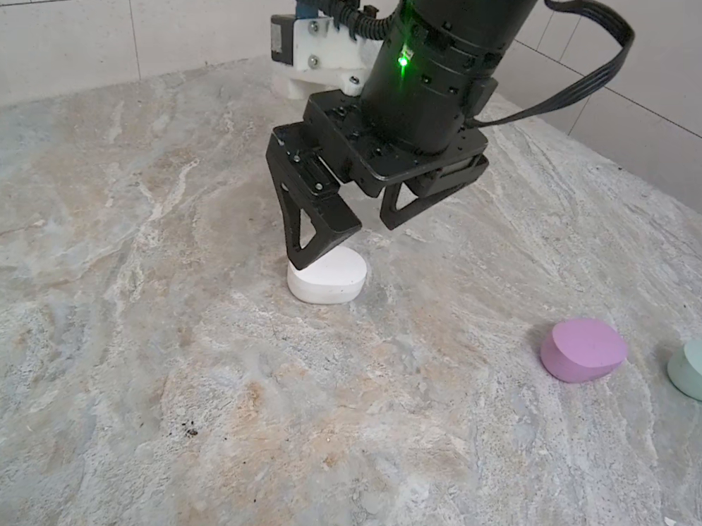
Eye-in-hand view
> If the robot picked up the lilac case seen at <583, 349>, would it need to carry it left or right to reach the white case seen at <327, 276>?
Left
> Based on the photo, is the lilac case seen at <583, 349> narrow enough to grip with fingers that open to 0.03 m?
No
